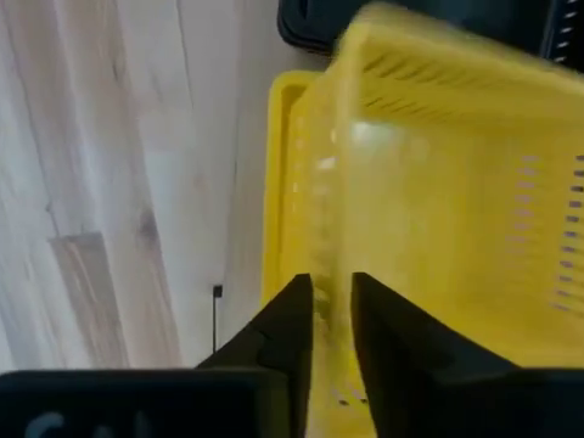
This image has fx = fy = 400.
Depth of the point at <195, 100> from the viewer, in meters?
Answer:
About 0.320 m.
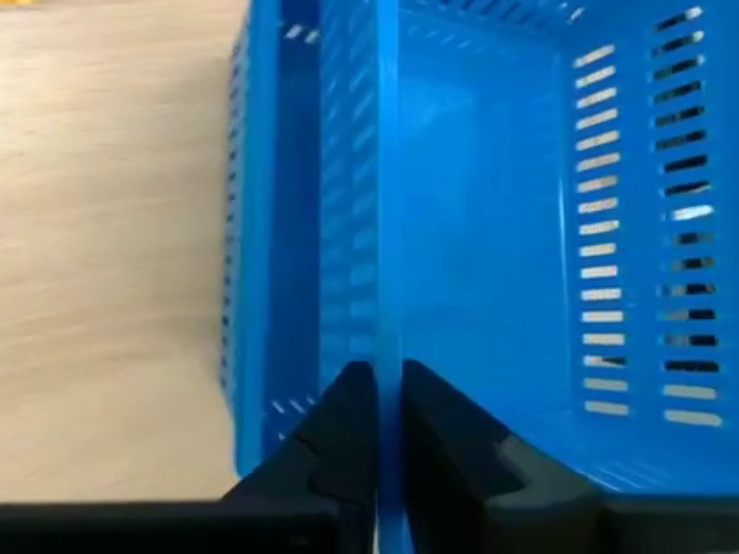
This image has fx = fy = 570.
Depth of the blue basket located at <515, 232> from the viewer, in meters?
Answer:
About 0.209 m.
